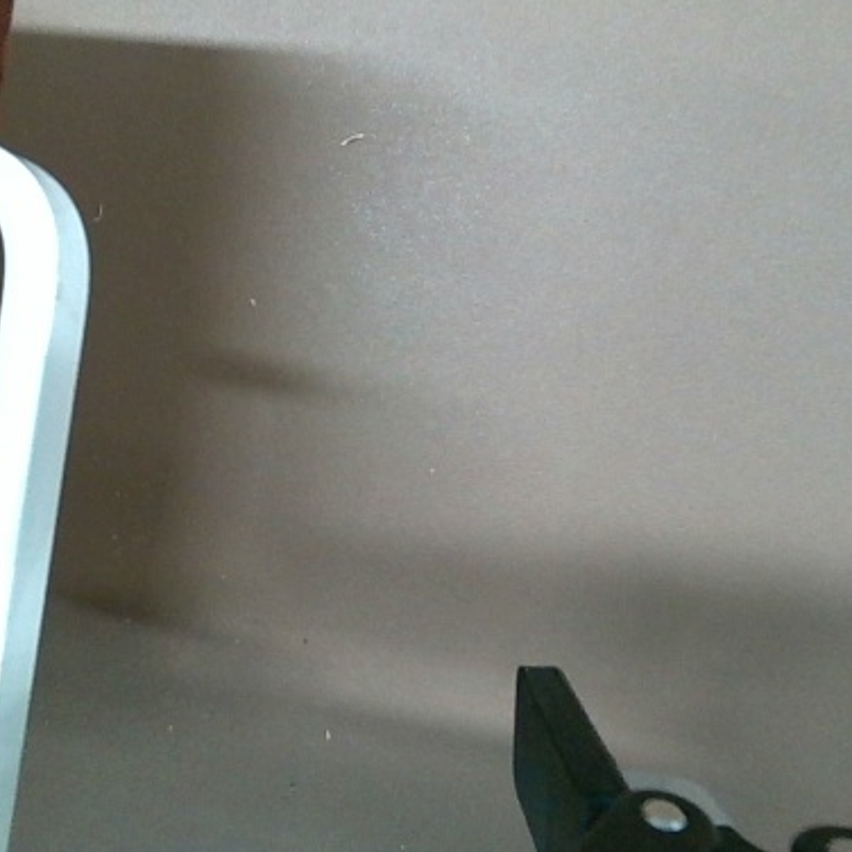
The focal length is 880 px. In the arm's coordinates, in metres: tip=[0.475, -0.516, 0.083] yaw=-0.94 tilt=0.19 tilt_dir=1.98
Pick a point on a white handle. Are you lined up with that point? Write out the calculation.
White handle: pixel (44, 241)
Where the gripper would land: (341, 552)
Error right in the image ≈ -0.011 m
Error up in the image ≈ 0.078 m
Image right, in the arm's axes = (cos(yaw), sin(yaw)) = (cos(-0.94), sin(-0.94)) = (0.590, -0.808)
Image up, in the arm's axes = (-sin(yaw), cos(yaw)) = (0.808, 0.590)
Move = error right · image right + error up · image up = -0.011 · (0.590, -0.808) + 0.078 · (0.808, 0.590) = (0.057, 0.055) m
New position = tip + move = (0.475, -0.516) + (0.057, 0.055) = (0.532, -0.461) m
Length of the move = √(0.057² + 0.055²) = 0.079 m
Lined up (within 0.02 m)? 0.079 ≥ 0.02, so no
